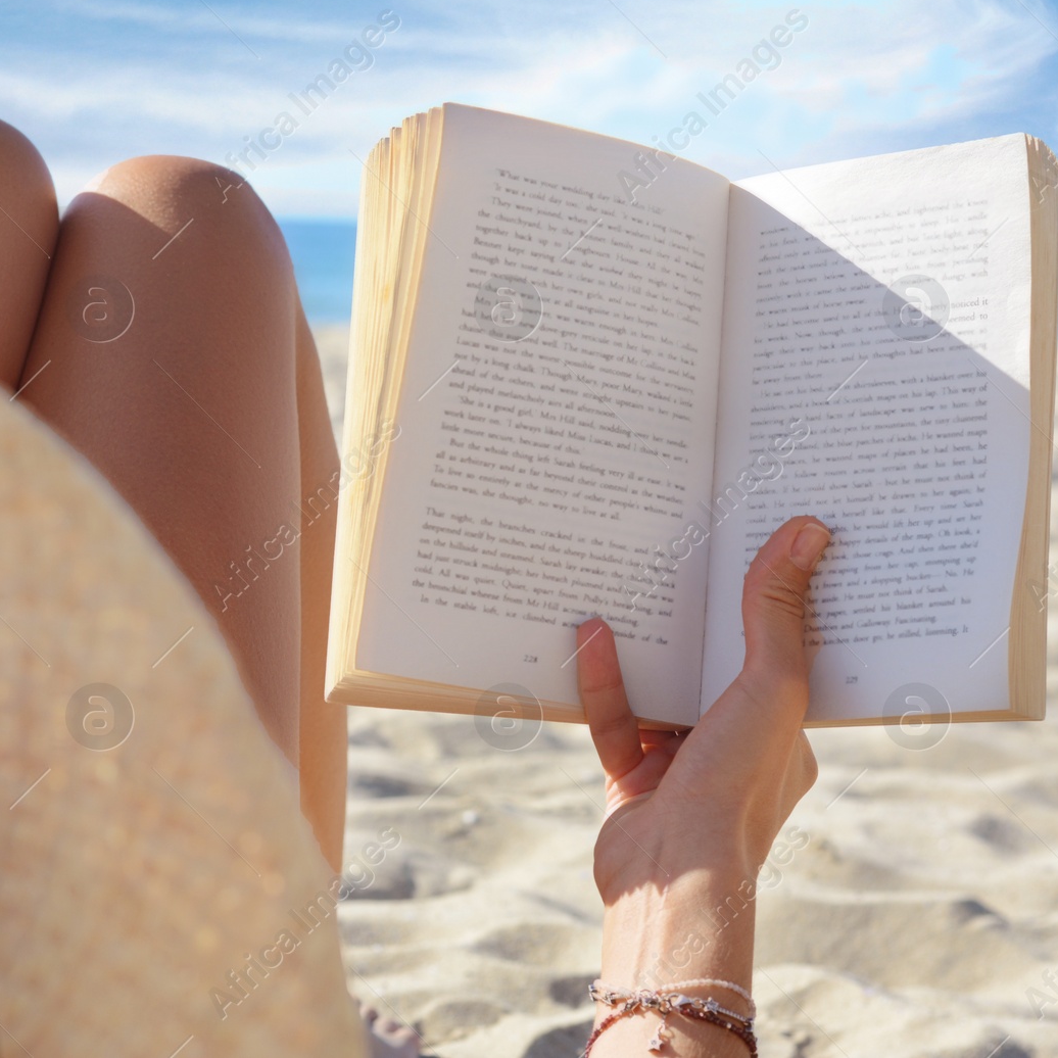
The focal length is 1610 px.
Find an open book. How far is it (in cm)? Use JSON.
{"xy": [695, 418], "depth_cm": 55.9}
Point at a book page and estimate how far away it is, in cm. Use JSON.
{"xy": [554, 420], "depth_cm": 54.3}
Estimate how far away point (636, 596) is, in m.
0.54
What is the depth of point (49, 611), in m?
0.32
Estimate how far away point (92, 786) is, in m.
0.32
